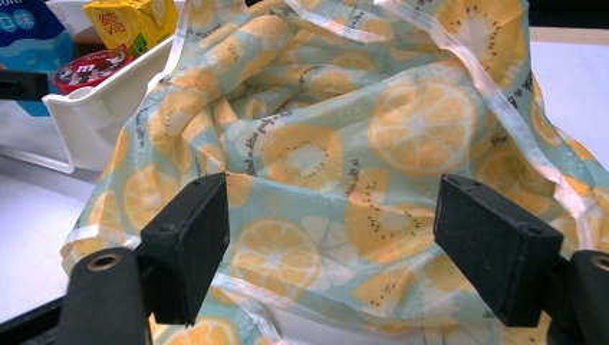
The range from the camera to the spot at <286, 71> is 0.282 meters.
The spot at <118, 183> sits 0.190 meters from the camera.
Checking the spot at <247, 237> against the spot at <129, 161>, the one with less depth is the spot at <247, 237>.
